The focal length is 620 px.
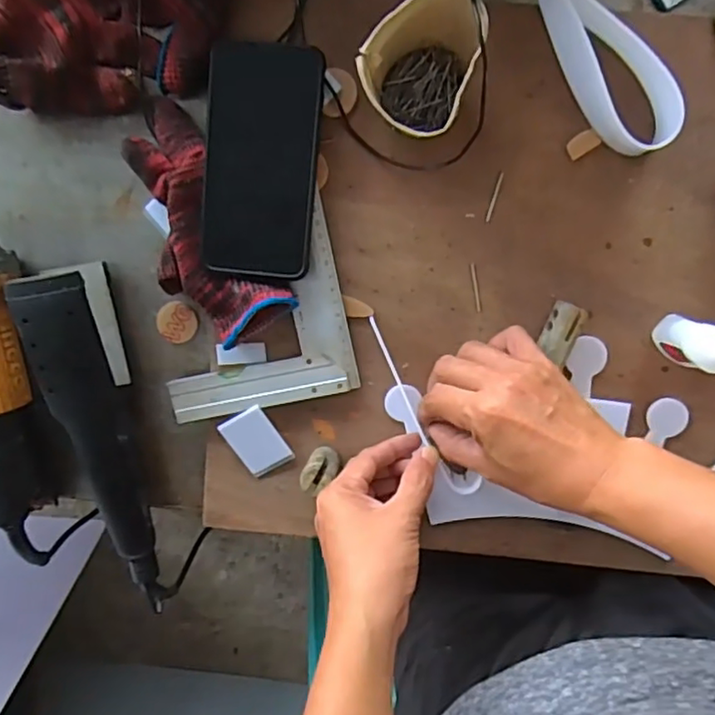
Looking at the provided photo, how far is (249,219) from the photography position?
1.473 ft

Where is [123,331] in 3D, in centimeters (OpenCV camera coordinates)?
(-19.4, -2.2, 51.2)

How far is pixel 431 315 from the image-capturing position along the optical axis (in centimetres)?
48.2

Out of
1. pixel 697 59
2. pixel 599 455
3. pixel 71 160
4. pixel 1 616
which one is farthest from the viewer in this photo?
pixel 1 616

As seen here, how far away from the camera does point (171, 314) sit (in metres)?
0.511

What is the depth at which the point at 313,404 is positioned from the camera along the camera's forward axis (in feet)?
1.649

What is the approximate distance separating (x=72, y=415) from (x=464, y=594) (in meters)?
0.356

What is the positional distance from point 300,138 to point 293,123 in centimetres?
1.1

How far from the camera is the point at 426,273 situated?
478 millimetres

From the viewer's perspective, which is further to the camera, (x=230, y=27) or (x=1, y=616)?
(x=1, y=616)

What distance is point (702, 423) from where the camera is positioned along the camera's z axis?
0.484m

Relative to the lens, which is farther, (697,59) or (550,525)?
(550,525)

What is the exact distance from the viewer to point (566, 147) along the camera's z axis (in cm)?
45.5

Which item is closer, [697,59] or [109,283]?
[697,59]

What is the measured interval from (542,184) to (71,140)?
369mm

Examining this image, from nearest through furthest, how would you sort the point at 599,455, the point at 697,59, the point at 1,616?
the point at 599,455, the point at 697,59, the point at 1,616

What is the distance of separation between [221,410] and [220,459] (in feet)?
0.152

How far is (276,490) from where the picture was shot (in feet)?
1.688

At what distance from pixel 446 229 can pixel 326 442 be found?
194 millimetres

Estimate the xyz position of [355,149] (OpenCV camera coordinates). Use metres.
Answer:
(-0.002, -0.156, 0.464)

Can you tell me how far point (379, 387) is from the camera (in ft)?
1.616

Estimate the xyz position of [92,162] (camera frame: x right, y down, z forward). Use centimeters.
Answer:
(-21.2, -15.6, 49.6)

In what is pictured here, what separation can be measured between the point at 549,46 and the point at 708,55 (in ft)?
0.362
